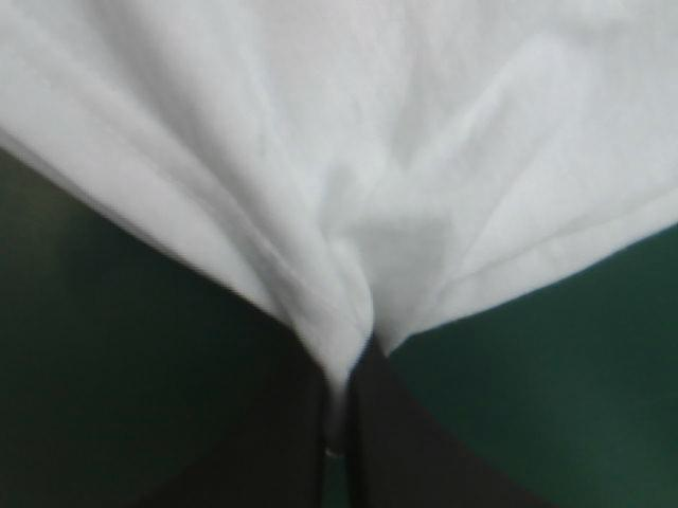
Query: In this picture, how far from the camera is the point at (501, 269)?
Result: 11.9 cm
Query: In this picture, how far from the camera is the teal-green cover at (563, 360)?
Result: 12.7 cm
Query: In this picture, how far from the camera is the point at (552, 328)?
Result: 12.4 cm
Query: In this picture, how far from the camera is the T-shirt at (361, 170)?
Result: 10.9 cm
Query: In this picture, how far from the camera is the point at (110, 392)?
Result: 12.1 cm
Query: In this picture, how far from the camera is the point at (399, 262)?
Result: 11.4 cm
